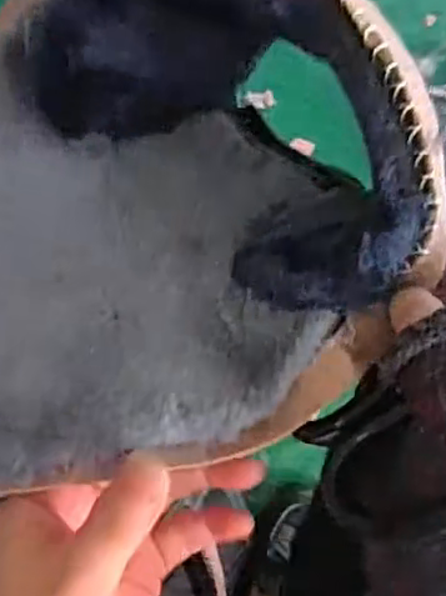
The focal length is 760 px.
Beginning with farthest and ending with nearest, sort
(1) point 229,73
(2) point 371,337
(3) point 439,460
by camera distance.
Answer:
(1) point 229,73 → (2) point 371,337 → (3) point 439,460

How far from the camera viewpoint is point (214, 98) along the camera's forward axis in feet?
1.114

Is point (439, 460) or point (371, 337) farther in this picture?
point (371, 337)

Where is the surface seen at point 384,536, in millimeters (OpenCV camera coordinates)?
(50, 75, 235)

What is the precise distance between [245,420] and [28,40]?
181 mm

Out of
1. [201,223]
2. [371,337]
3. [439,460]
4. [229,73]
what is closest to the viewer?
[439,460]

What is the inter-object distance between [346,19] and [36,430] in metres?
0.159

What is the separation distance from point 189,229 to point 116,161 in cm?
5.4

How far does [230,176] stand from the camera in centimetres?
30.7

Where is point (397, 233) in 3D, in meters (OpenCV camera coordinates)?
(0.049, -0.018, 0.224)

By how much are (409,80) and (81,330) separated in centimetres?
13.1

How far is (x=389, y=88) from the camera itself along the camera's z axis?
0.764 feet

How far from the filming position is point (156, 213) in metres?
0.295

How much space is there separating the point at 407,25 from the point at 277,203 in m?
0.684

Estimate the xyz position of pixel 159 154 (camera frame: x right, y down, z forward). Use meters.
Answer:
(-0.027, -0.059, 0.321)

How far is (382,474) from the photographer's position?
9.16 inches

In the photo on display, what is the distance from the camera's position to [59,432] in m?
0.241

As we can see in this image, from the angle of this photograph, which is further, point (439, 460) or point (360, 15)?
point (360, 15)

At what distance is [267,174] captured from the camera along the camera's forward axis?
308mm

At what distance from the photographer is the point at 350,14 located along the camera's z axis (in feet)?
0.782

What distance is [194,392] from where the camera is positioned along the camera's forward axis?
241mm

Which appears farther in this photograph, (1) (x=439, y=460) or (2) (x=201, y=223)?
(2) (x=201, y=223)
